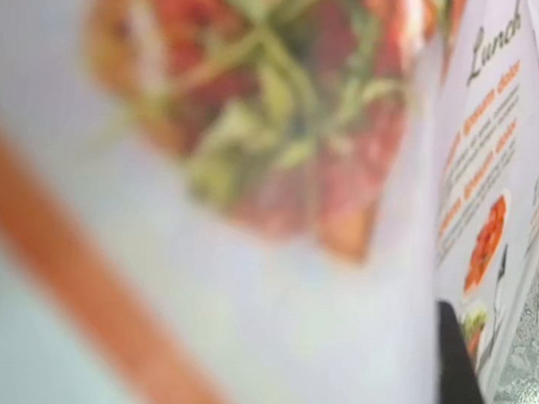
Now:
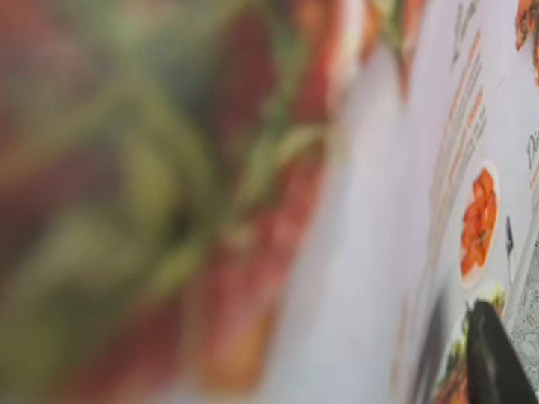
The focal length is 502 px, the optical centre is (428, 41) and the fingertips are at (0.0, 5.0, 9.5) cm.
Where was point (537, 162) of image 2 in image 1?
out of view
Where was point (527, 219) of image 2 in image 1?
[522, 250]
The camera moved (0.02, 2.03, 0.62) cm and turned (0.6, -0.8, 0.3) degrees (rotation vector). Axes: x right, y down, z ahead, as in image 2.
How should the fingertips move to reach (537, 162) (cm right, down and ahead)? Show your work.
Same point in image 1: out of view, so can't triangulate
Depth by eye ≈ 16.9 cm
Right of the camera ≈ 3.7 cm
Down from the camera ≈ 3.8 cm
From the fingertips = (right, down, depth) - fingertips = (3.7, 3.8, 16.9) - (0.0, 5.0, 9.5) = (3.7, -1.2, 7.4) cm
Between the fingers? no
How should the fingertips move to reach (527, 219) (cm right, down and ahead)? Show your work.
Same point in image 1: (522, 250)
Lens distortion: small, but non-square pixels can throw off triangulation
Depth by eye ≈ 15.9 cm
Right of the camera ≈ 3.2 cm
Down from the camera ≈ 5.3 cm
From the fingertips = (right, down, depth) - fingertips = (3.2, 5.3, 15.9) - (0.0, 5.0, 9.5) = (3.2, 0.3, 6.4) cm
Between the fingers? no
